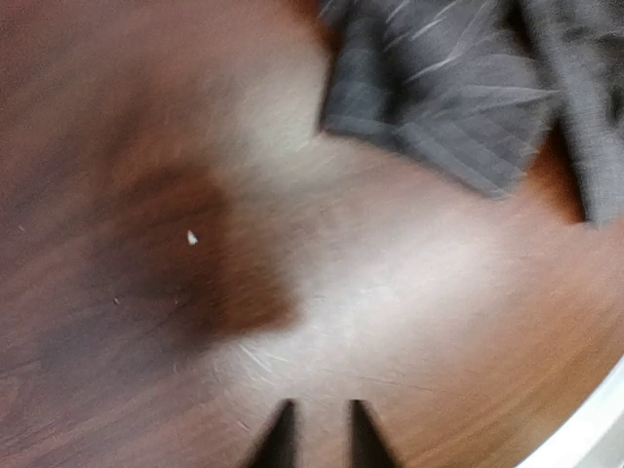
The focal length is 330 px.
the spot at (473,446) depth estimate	18 cm
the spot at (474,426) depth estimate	17 cm
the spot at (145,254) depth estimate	10 cm
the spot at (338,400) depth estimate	14 cm
